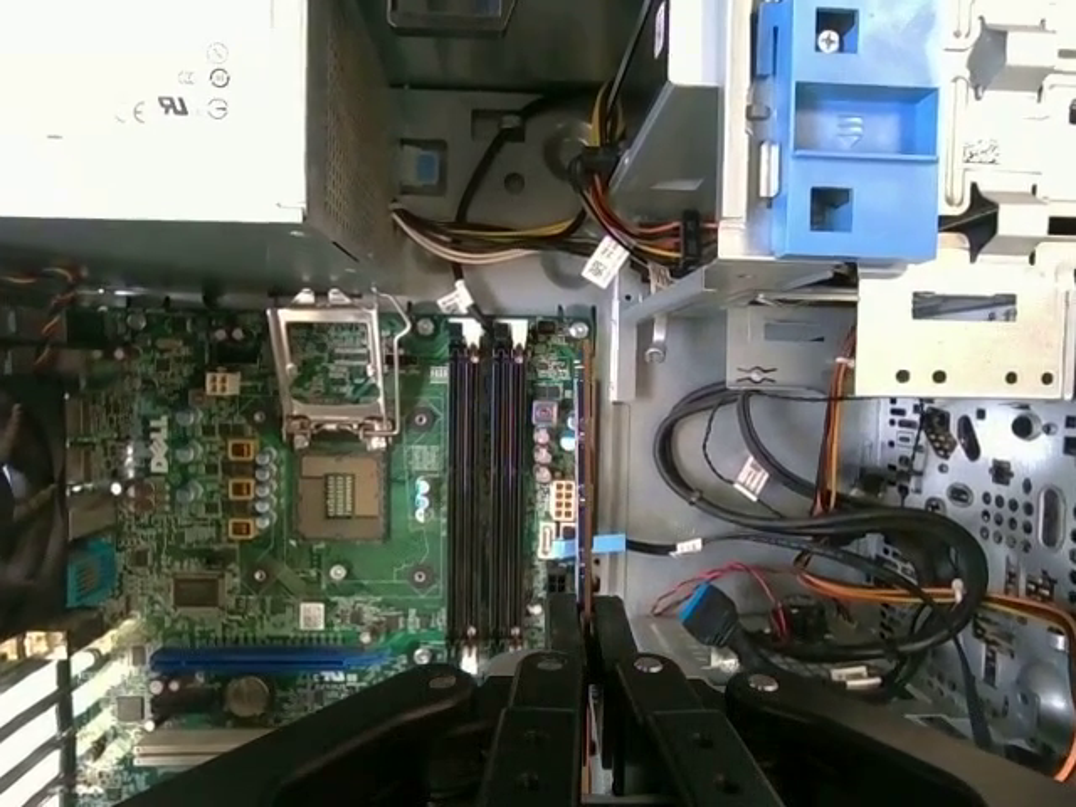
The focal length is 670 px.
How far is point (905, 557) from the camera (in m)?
0.304
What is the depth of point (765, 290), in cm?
21.6
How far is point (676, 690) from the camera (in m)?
0.108
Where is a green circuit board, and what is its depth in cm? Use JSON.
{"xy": [256, 542], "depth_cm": 31.3}
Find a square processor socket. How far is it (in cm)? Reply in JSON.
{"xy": [342, 486], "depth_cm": 31.2}
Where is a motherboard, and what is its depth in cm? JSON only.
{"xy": [296, 562], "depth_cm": 31.4}
